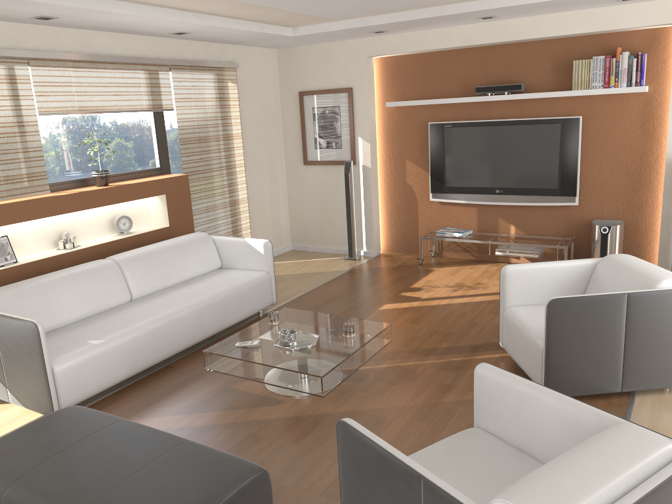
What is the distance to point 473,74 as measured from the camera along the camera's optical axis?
20.3 ft

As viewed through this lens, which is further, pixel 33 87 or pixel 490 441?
pixel 33 87

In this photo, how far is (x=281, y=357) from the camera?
11.6 ft

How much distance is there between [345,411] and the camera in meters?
3.45

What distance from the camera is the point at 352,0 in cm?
424

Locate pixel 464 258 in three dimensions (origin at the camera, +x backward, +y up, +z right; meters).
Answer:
(-6.71, -0.08, 1.49)

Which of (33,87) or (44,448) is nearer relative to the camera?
(44,448)

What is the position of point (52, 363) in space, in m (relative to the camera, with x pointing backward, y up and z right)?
(-3.45, -0.66, -1.68)

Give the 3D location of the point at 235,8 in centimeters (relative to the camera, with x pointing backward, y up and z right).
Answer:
(-473, 198, -82)

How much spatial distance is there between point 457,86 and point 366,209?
1728 millimetres

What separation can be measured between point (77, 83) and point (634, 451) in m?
4.76

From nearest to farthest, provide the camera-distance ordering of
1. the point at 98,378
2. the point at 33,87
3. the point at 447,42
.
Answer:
the point at 98,378, the point at 33,87, the point at 447,42

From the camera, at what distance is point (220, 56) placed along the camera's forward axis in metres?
6.27

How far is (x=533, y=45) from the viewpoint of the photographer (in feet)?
19.1

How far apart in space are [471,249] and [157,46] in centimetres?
382

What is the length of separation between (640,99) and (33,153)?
5.34 m

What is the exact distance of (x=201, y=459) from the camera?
96.2 inches

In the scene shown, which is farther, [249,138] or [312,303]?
[249,138]

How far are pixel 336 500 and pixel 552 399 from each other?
1.12 metres

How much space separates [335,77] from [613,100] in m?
2.99

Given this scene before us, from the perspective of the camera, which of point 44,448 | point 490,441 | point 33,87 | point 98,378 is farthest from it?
point 33,87

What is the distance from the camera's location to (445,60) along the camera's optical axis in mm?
6320

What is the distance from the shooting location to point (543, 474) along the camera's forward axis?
64.9 inches
